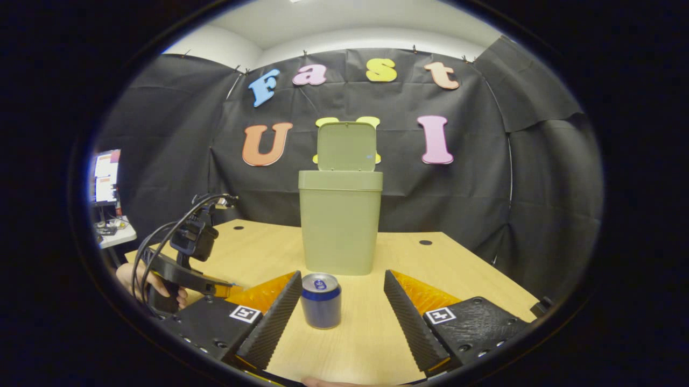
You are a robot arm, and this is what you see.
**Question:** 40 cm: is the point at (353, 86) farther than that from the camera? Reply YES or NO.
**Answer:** YES

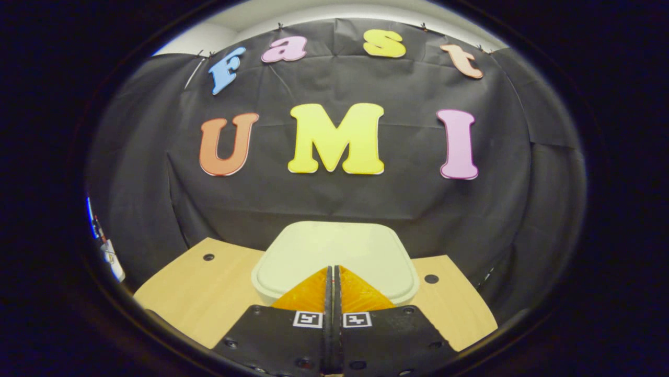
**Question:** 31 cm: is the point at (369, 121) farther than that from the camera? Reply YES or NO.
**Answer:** YES

